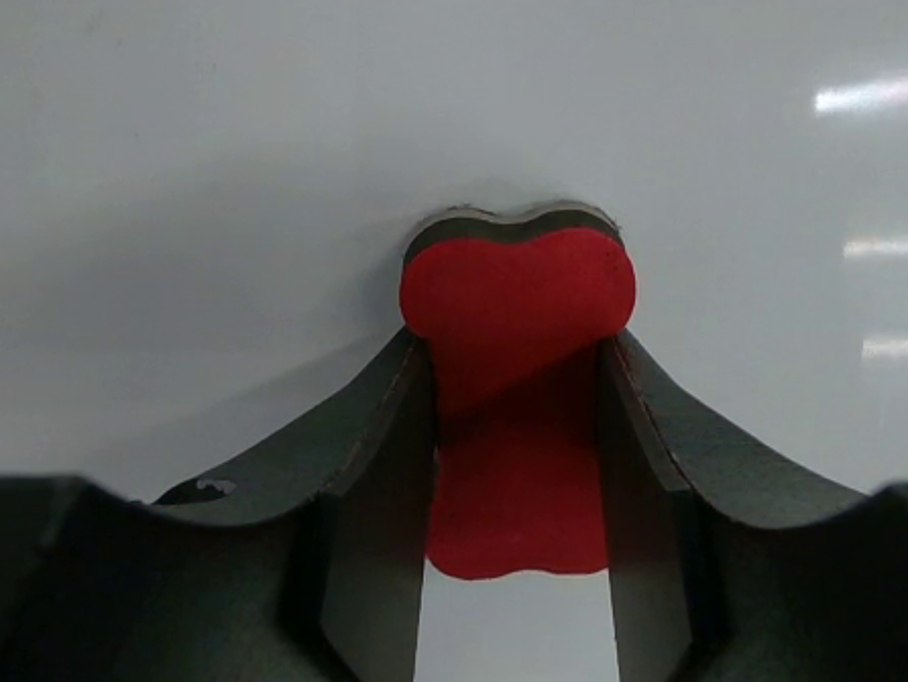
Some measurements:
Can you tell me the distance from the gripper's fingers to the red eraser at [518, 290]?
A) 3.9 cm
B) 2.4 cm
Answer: B
